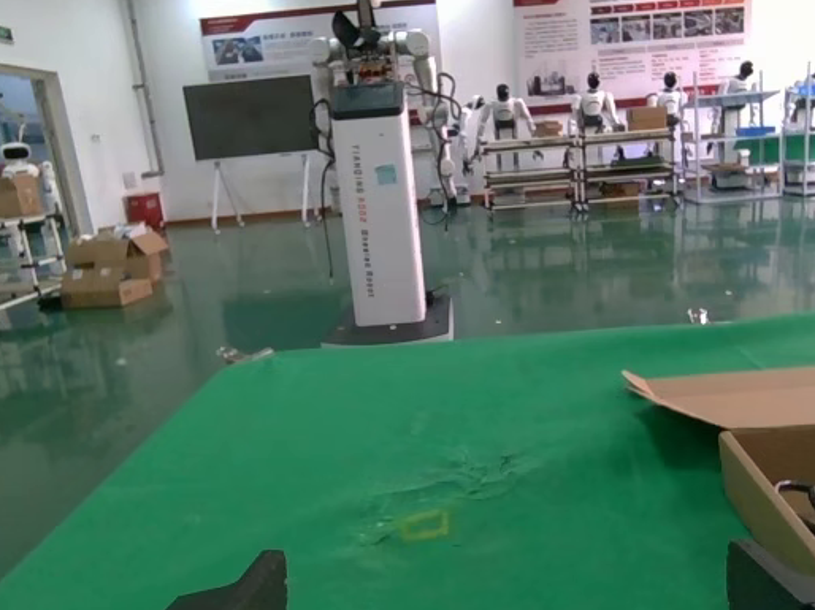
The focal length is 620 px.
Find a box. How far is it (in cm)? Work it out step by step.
Location: (11, 195)
Edge pixels: (6, 178), (11, 217)
Span in the image = √((11 - 6)² + (217 - 178)²) = 39 px
Physical span ≈ 29.0 cm
Distance from the camera = focal length · physical span / span in the image = 620 · 29.0 / 39 = 461.0 cm
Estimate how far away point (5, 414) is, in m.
2.88
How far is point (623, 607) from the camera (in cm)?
40.4
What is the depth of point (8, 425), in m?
2.78
